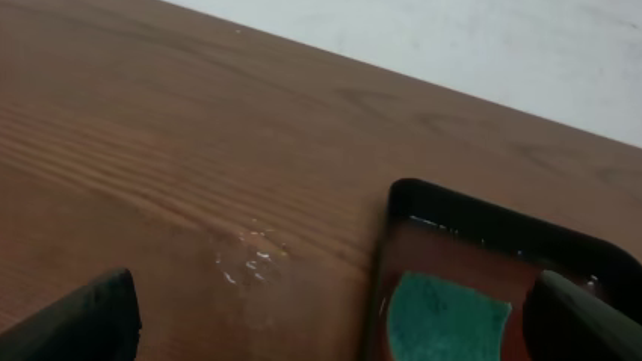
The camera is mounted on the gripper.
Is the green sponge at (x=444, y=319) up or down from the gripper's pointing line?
It's down in the gripper's frame.
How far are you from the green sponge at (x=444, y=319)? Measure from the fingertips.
Around 7.8 inches to the green sponge at (x=444, y=319).
